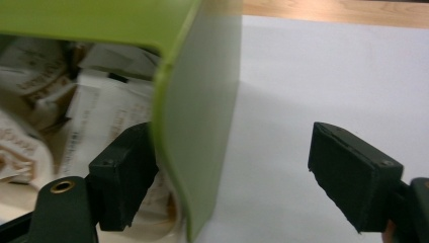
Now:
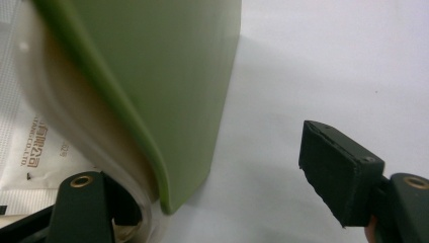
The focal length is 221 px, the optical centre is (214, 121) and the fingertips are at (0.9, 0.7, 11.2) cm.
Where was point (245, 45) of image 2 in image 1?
[244, 89]
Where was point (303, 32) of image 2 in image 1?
[293, 79]
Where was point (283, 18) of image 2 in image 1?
[277, 66]
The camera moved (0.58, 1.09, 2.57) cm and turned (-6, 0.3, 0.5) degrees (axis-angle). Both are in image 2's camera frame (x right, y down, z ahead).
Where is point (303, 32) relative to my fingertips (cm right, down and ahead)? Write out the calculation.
Same point in image 1: (293, 79)
Lens distortion: small
With the camera's turn undone = (293, 79) rotated by (6, -0.3, -0.5) degrees = (293, 54)
Shift in y = 54 - 32 = 22 px
Pixels from centre = 54 - 121 = -67 px
Depth = (focal length · move down - pixels from centre · move ahead) / shift = (221 · 1.09 - (-67) · 2.57) / 22 = (240.89 - (-172.19)) / 22 = 413.08 / 22 = 18.8 cm
Right of the camera = (x - centre x) · depth / focal length = (303 - 214) · 18.8 / 221 = 7.6 cm
Down from the camera = (y - centre y) · depth / focal length = (32 - 121) · 18.8 / 221 = -7.6 cm
Offset = (right, down, depth) - fingertips = (7.6, -7.6, 18.8) - (0.9, 0.7, 11.2) = (6.7, -8.3, 7.6) cm
Between the fingers? no
